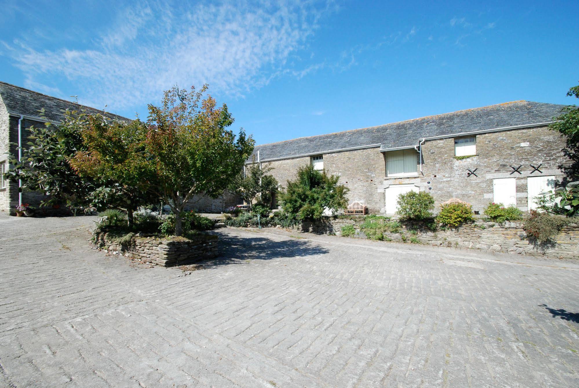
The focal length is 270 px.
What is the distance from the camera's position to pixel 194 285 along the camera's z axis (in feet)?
17.9

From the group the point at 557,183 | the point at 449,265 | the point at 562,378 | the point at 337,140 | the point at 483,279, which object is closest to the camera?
the point at 562,378

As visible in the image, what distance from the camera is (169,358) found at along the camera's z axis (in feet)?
9.64

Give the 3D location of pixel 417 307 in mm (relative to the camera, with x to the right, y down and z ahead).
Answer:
(2270, 2012, 4711)

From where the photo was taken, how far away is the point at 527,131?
14.5 meters

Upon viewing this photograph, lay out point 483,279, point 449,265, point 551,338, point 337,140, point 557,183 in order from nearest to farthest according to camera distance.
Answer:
point 551,338 < point 483,279 < point 449,265 < point 557,183 < point 337,140

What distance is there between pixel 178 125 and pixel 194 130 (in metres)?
0.77

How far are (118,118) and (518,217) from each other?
20808 mm

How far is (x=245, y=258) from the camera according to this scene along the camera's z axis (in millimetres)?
8195

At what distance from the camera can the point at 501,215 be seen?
34.1 feet

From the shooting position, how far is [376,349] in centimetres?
330

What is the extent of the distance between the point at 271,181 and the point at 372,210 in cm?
729

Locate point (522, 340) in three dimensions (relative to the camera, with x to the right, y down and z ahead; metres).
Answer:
(3.20, 2.01, 3.64)

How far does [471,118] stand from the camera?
55.4ft

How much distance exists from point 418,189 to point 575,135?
7.31 meters

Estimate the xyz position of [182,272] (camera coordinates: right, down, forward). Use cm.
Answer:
(-257, 189, 639)

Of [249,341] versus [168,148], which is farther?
[168,148]

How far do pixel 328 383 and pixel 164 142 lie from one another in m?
6.28

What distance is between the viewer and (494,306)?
191 inches

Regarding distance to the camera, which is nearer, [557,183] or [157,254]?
[157,254]

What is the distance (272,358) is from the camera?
9.95 ft

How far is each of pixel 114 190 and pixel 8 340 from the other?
5.29 m

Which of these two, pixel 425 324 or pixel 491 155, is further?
pixel 491 155
